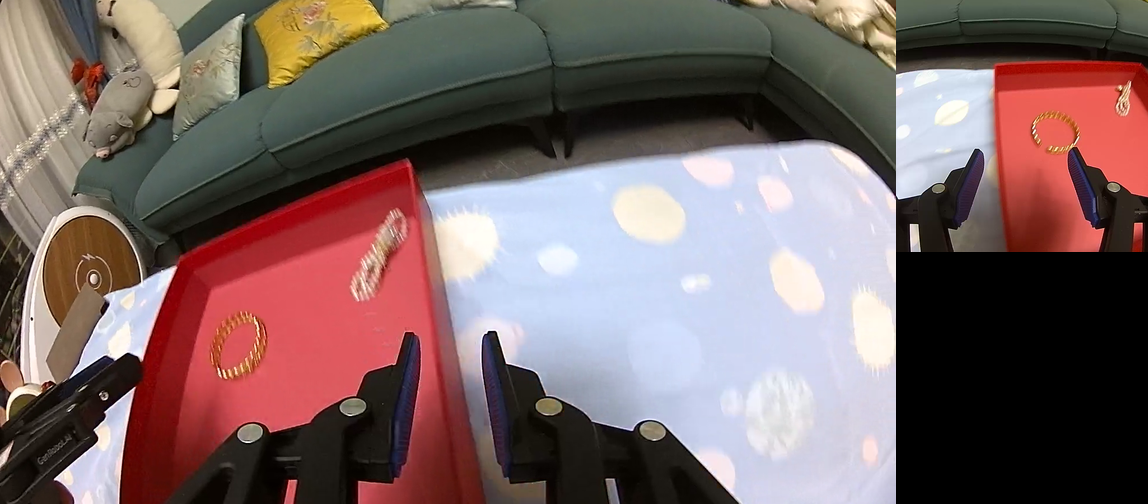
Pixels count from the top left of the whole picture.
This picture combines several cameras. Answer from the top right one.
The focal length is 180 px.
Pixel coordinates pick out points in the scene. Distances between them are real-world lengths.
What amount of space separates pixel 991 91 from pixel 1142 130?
0.23 meters

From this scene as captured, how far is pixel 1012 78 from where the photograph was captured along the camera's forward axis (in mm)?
241

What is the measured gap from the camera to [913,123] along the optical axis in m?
0.22

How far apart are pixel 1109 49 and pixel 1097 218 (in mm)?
949

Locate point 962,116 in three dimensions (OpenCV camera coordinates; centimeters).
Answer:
(-7.8, -1.1, 23.0)

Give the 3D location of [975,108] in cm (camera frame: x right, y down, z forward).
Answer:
(-6.3, -2.3, 23.9)

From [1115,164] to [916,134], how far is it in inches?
10.04

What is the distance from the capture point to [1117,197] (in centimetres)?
6.7

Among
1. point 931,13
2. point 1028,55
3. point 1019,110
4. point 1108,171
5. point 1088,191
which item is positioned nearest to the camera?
point 1088,191

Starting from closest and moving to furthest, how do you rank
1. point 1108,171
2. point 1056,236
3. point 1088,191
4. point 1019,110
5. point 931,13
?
point 1088,191, point 1056,236, point 1108,171, point 1019,110, point 931,13

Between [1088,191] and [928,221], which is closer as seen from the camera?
[928,221]

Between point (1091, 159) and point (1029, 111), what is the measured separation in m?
0.10

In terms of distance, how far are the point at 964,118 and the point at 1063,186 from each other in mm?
147

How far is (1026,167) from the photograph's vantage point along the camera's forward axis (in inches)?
7.61

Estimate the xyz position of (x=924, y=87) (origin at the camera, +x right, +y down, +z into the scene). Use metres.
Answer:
(-0.158, -0.058, 0.259)

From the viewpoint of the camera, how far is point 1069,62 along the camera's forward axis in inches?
9.16

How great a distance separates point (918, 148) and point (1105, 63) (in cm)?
27.9

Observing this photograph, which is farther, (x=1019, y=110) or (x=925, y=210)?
(x=1019, y=110)

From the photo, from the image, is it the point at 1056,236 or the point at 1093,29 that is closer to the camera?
the point at 1056,236

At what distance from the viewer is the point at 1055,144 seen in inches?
8.30

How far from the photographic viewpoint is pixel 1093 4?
630 mm

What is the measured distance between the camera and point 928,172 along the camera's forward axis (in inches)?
7.18

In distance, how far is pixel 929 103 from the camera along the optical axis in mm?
243
